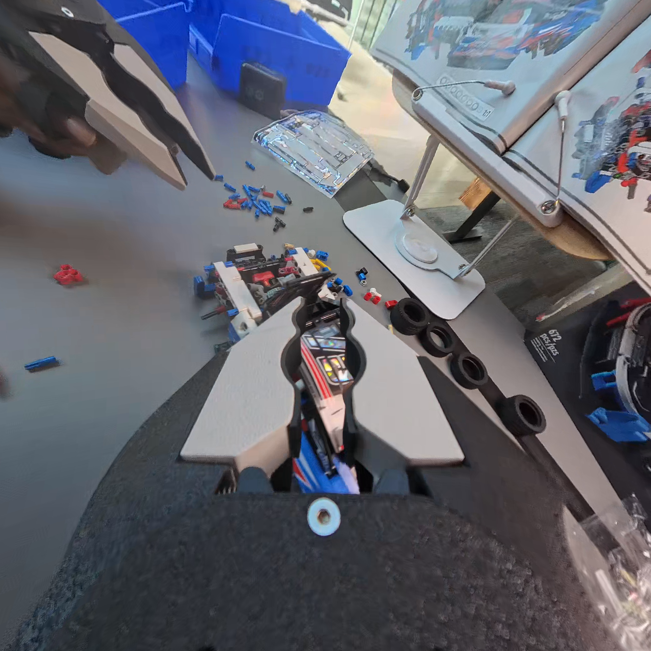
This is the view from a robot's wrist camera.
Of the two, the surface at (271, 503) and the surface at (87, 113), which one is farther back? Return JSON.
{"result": "surface at (87, 113)"}
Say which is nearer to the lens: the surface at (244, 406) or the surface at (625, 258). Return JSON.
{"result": "surface at (244, 406)"}
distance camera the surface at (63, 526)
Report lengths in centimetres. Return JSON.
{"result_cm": 15.8}
